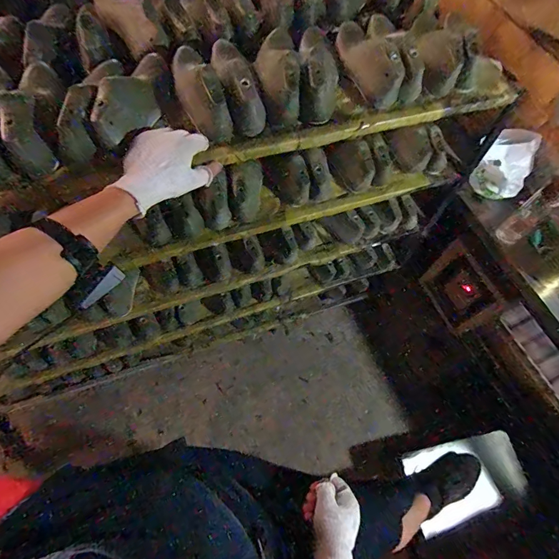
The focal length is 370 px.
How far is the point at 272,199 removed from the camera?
0.81m

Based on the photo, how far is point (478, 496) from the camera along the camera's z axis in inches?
46.03

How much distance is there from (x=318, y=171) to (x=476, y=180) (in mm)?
519

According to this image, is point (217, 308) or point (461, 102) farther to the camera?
point (217, 308)

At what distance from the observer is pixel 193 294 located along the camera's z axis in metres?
0.99

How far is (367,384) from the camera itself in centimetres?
150.7

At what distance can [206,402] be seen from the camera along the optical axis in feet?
4.76

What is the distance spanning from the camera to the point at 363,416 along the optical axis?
145.4 centimetres

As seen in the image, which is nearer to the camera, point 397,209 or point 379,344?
point 397,209

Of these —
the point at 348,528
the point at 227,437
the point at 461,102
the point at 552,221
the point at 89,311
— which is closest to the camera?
the point at 348,528

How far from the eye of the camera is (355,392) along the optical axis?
1.49 meters

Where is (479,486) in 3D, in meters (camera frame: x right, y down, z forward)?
(0.642, 0.662, 1.185)

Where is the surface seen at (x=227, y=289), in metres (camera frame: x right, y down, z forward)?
(-0.143, 0.027, 1.014)

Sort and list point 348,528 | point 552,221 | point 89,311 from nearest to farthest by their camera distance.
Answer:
point 348,528 < point 89,311 < point 552,221

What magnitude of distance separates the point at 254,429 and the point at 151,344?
56.5 cm

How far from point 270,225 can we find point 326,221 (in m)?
0.23

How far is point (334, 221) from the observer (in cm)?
101.6

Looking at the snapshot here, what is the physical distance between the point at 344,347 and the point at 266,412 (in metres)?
0.41

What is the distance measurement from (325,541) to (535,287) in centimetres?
84.9

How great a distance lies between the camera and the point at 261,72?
621 millimetres

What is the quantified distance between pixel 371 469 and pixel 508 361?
2.288 feet

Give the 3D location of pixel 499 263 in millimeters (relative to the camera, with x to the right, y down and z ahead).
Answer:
(664, -48, 1118)
